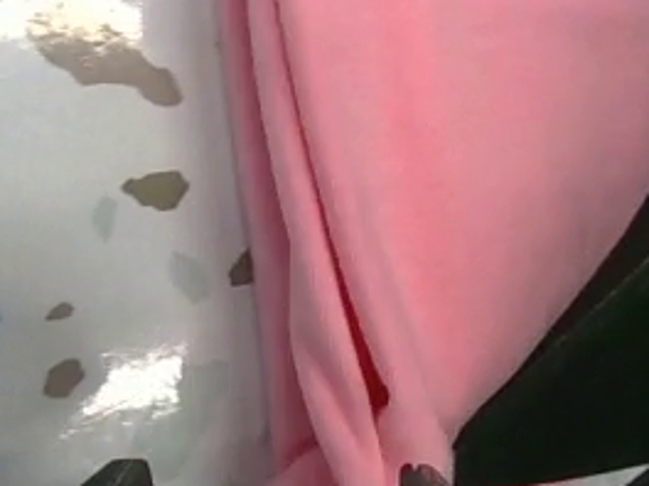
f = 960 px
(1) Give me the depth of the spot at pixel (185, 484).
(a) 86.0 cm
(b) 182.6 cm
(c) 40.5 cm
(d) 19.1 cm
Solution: (d)
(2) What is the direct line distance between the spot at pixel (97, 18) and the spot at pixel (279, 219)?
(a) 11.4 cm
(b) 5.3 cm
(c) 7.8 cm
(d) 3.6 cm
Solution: (b)
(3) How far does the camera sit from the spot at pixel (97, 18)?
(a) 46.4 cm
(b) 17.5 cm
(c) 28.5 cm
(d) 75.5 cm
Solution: (b)
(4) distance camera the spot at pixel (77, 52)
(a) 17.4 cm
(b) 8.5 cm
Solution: (a)
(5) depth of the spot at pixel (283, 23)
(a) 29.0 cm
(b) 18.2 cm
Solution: (b)
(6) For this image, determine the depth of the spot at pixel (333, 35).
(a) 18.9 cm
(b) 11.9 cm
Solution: (a)
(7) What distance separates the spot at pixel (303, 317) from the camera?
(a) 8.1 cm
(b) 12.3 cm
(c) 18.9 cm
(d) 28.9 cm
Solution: (c)
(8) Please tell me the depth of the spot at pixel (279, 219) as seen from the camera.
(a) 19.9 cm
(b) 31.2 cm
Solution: (a)
